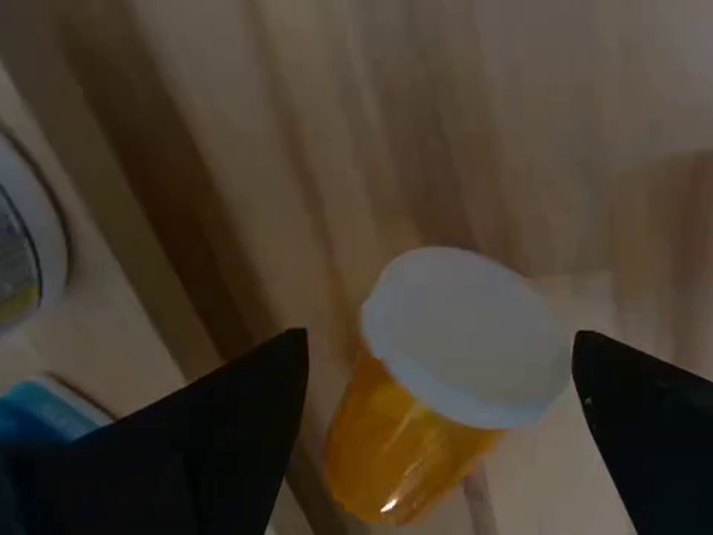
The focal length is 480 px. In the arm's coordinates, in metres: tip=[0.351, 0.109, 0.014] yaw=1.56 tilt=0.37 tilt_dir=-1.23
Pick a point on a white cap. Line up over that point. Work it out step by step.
White cap: at (440, 378)
Spot straight below the gripper: (451, 357)
Error right in the image ≈ 0.002 m
Error up in the image ≈ 0.007 m (as if seen from straight overhead; perspective puts the point's pixel below the landing spot)
Image right, in the arm's axes = (cos(yaw), sin(yaw)) = (cos(1.56), sin(1.56)) = (0.011, 1.000)
Image up, in the arm's axes = (-sin(yaw), cos(yaw)) = (-1.000, 0.011)
Move = error right × image right + error up × image up = 0.002 × (0.011, 1.000) + 0.007 × (-1.000, 0.011) = (-0.007, 0.002) m
Target = tip + move = (0.351, 0.109) + (-0.007, 0.002) = (0.344, 0.111) m
Distance to move = √((-0.007)² + 0.002²) = 0.007 m
Lined up already (within 0.02 m)? 0.007 < 0.02, so yes
